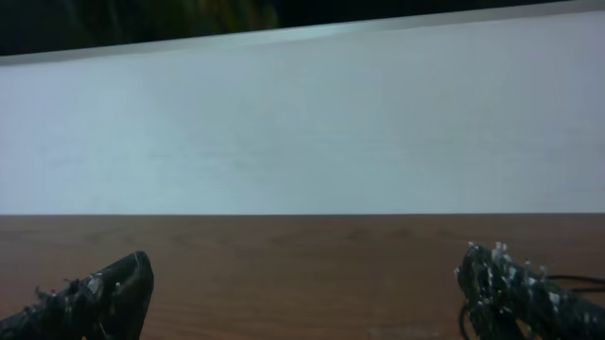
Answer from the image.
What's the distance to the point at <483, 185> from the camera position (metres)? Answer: Approx. 0.600 metres.
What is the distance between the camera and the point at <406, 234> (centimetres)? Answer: Approx. 55.4 centimetres.
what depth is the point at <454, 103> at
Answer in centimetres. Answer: Approx. 56.4 centimetres.
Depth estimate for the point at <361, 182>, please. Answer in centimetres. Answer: Approx. 62.9 centimetres.
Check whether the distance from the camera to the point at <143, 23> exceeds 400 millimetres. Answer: Yep.
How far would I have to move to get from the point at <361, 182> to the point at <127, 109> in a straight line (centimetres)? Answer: Approx. 51.3 centimetres.
